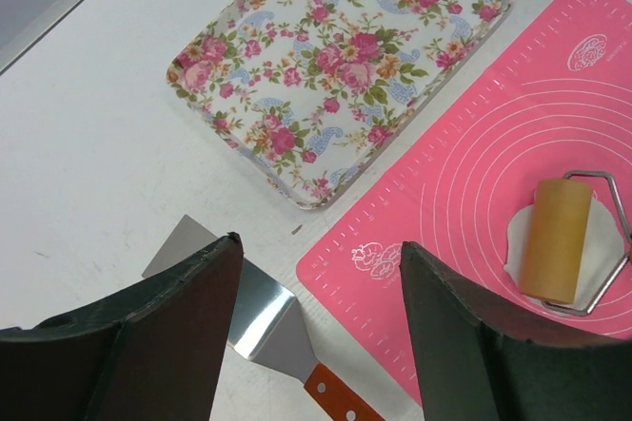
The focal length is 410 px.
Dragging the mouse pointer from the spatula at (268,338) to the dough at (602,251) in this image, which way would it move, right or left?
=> Right.
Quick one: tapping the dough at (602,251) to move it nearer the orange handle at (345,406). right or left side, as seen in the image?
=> Right.
